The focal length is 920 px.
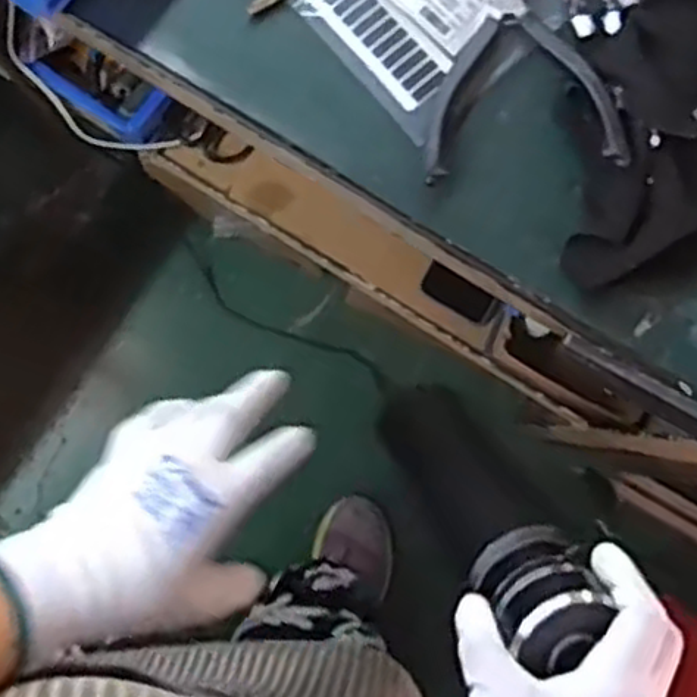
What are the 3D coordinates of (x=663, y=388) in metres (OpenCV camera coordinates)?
(0.191, 0.020, 0.582)

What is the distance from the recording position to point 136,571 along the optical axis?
47.1 centimetres

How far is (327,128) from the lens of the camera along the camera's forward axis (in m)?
0.594

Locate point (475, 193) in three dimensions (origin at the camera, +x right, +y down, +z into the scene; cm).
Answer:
(8.2, -10.2, 58.8)

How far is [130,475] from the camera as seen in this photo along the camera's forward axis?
504 mm

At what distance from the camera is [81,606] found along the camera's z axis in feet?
1.481

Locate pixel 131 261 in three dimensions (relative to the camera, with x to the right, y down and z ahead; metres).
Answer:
(-0.341, -0.142, 1.433)

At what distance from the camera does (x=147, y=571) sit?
47.5cm

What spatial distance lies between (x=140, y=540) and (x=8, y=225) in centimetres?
100.6

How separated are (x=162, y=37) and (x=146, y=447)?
26.8 cm

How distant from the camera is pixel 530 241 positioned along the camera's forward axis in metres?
0.586

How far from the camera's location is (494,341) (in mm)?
928

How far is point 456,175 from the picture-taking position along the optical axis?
58.7 cm

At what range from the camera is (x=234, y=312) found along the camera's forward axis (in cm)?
137.3

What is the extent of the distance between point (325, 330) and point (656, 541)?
525 mm

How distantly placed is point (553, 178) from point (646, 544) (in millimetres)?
825

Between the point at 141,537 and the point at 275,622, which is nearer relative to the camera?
the point at 141,537

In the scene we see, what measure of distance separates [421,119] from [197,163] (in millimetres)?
451

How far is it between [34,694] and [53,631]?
0.027 meters
